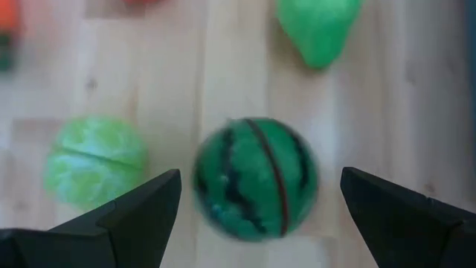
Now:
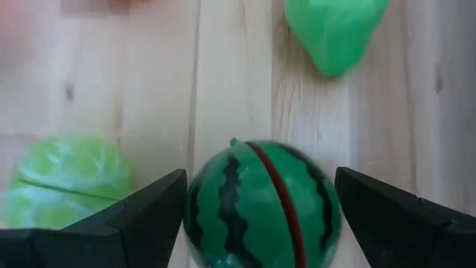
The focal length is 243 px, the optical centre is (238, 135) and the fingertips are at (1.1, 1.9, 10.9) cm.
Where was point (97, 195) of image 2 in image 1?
[122, 162]
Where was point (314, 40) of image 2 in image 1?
[301, 36]
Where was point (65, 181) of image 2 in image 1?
[97, 151]
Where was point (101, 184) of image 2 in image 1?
[125, 154]
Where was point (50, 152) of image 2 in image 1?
[82, 128]
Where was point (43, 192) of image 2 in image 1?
[80, 159]
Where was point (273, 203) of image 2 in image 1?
[264, 167]
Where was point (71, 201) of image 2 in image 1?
[102, 166]
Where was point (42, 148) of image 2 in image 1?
[75, 125]
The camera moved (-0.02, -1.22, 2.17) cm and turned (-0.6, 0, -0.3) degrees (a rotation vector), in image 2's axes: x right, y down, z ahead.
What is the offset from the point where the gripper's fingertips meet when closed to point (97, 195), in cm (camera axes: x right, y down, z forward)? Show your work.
Same point in image 1: (122, 162)
Lens distortion: small
With the camera's turn undone = (122, 162) rotated by (0.6, 0, 0.3) degrees = (122, 159)
Parallax in y = 159 - 195 = -36 px
Pixels from centre = 159 - 135 = 24 px
Depth = (focal length × move down - pixels from centre × move ahead) / parallax = (243 × (-1.22) - 24 × 2.17) / (-36) = (-296.46 - 52.08) / (-36) = -348.54 / (-36) = 9.7 cm
Right of the camera = (x - centre x) × depth / focal length = (97 - 238) × 9.7 / 243 = -5.6 cm
Down from the camera = (y - centre y) × depth / focal length = (195 - 135) × 9.7 / 243 = 2.4 cm
Offset = (right, down, depth) - fingertips = (-5.6, 2.4, 9.7) - (1.1, 1.9, 10.9) = (-6.7, 0.5, -1.2) cm
Between the fingers? no
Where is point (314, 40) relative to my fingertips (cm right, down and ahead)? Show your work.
Same point in image 1: (301, 36)
Lens distortion: small
With the camera's turn undone = (301, 36) rotated by (0.6, 0, 0.3) degrees = (302, 33)
Parallax in x = 302 - 314 = -12 px
Pixels from centre = 302 - 238 = 64 px
Depth = (focal length × move right - pixels from centre × move ahead) / parallax = (243 × (-0.02) - 64 × 2.17) / (-12) = (-4.86 - 138.88) / (-12) = -143.74 / (-12) = 12.0 cm
Right of the camera = (x - centre x) × depth / focal length = (314 - 238) × 12.0 / 243 = 3.8 cm
Down from the camera = (y - centre y) × depth / focal length = (40 - 135) × 12.0 / 243 = -4.7 cm
Offset = (right, down, depth) - fingertips = (3.8, -4.7, 12.0) - (1.1, 1.9, 10.9) = (2.7, -6.6, 1.1) cm
Between the fingers? no
